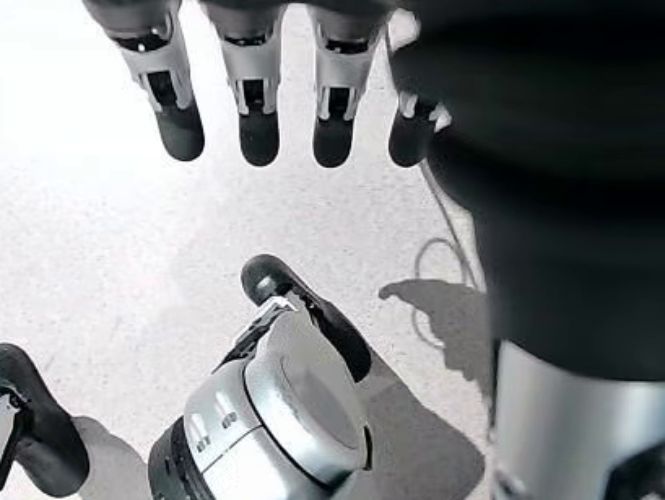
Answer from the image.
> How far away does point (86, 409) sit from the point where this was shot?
58.1 centimetres
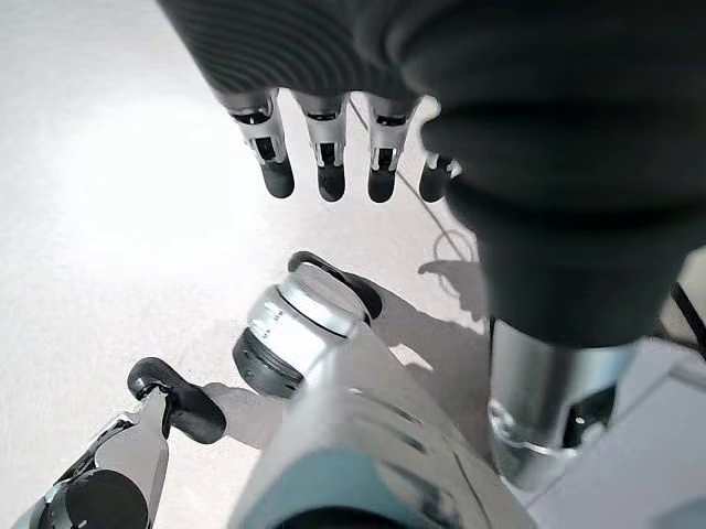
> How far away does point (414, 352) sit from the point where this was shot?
66.5 centimetres
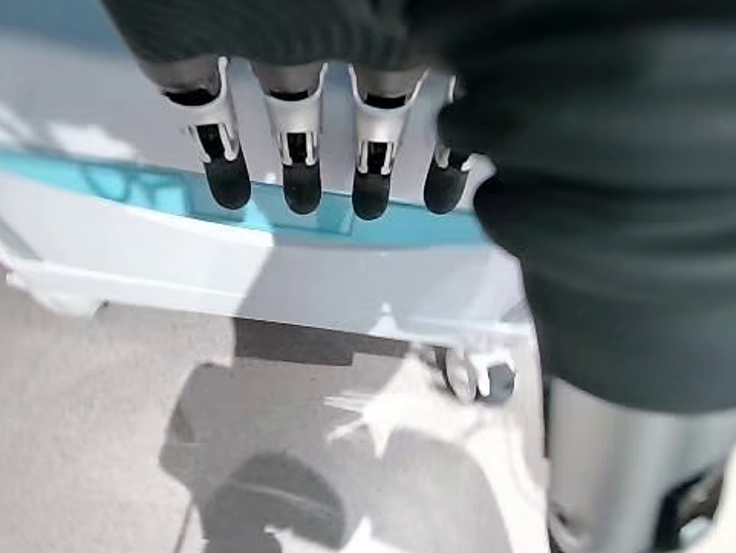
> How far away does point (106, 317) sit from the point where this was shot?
64.7 centimetres
